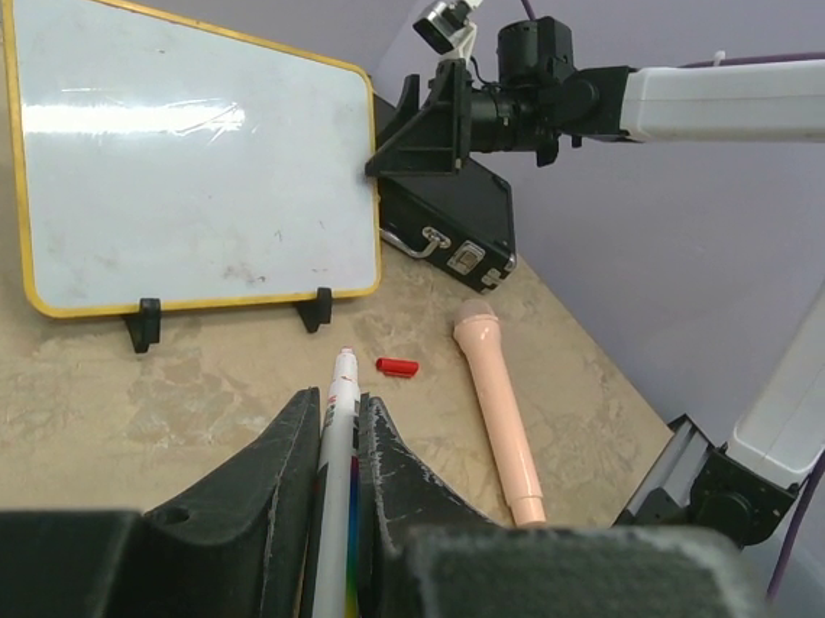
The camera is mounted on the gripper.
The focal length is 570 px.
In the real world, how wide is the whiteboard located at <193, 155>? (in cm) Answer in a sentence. Edge to edge, the whiteboard located at <193, 155> spans 21.0 centimeters.
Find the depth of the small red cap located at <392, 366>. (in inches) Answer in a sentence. From the lens, the small red cap located at <392, 366> is about 20.2 inches away.
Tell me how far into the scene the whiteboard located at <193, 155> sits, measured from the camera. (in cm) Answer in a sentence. In this image, the depth of the whiteboard located at <193, 155> is roughly 41.4 centimeters.
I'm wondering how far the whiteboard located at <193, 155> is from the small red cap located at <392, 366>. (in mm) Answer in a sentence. In the real scene, the small red cap located at <392, 366> and the whiteboard located at <193, 155> are separated by 244 millimeters, point to point.
